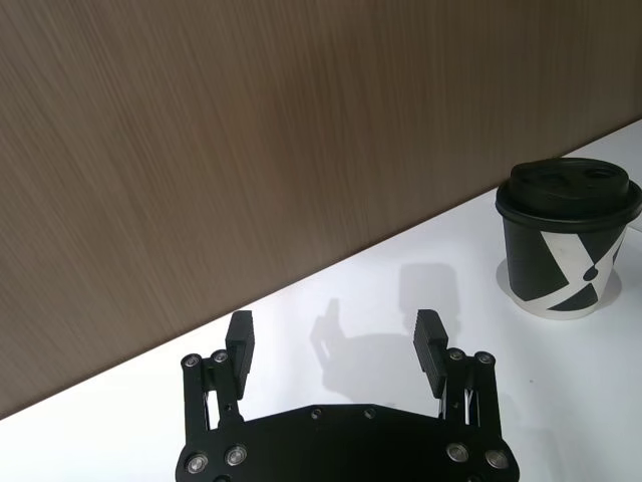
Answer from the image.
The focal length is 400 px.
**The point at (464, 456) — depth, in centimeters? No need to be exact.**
about 11 cm

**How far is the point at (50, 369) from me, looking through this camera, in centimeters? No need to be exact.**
about 34 cm

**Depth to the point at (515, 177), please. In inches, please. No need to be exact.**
about 11 in

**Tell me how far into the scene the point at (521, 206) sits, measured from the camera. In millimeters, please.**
about 268 mm

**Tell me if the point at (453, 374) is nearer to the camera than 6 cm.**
no

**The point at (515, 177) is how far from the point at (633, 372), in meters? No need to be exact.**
about 0.15 m

